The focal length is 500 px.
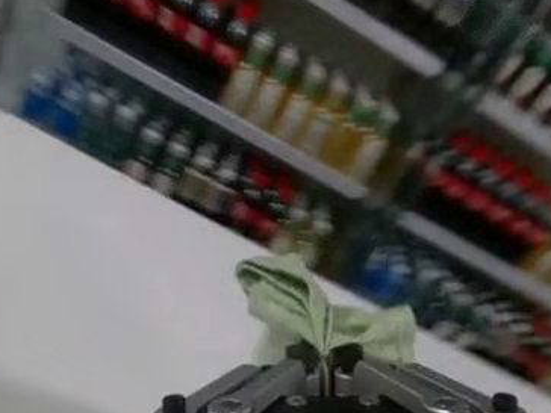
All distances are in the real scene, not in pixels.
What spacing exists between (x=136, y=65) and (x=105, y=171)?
2.410 ft

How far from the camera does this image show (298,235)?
1378 mm

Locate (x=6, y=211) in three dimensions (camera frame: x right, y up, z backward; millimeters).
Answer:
(-225, -4, -424)

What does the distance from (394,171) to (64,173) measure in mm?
868

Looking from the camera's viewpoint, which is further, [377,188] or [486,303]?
[486,303]

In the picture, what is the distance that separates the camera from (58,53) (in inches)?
55.33

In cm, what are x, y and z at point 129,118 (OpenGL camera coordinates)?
(-36.5, 21.8, -127.4)

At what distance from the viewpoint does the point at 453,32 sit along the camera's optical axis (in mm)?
1215

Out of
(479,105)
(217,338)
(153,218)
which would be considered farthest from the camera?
(479,105)

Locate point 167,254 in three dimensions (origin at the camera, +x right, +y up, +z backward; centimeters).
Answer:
(-10.4, -4.7, -48.6)

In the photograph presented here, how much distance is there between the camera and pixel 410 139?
3.931ft

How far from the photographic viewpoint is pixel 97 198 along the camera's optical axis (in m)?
0.500

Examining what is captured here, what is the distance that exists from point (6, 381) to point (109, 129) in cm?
105.3

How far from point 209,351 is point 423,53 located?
100.3 centimetres

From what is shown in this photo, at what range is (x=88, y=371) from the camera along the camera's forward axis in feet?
1.098

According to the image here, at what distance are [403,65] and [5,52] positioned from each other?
3.370ft

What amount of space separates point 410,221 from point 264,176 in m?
0.410

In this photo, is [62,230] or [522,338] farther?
[522,338]

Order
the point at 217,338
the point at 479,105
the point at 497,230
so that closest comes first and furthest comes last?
1. the point at 217,338
2. the point at 479,105
3. the point at 497,230

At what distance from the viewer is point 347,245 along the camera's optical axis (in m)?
1.273

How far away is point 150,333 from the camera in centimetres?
39.1

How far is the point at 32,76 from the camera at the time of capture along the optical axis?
1246 mm

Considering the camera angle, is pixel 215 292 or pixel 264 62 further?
pixel 264 62
